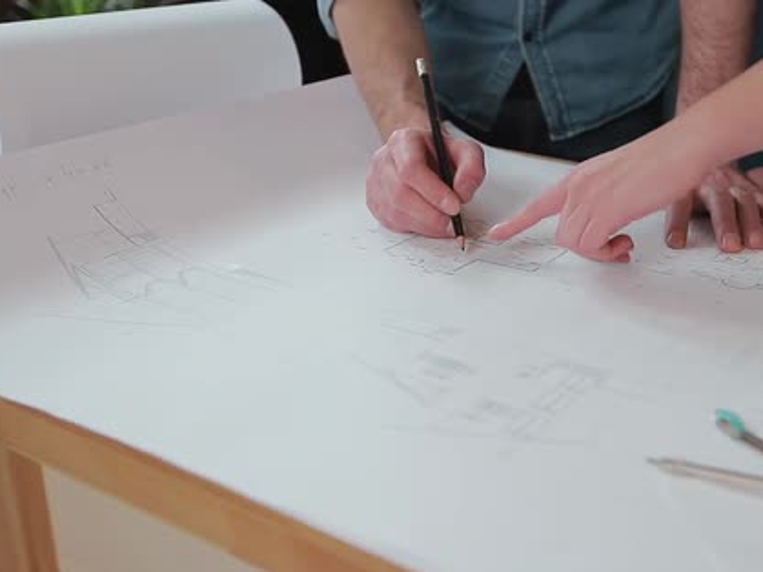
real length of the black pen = 17 cm
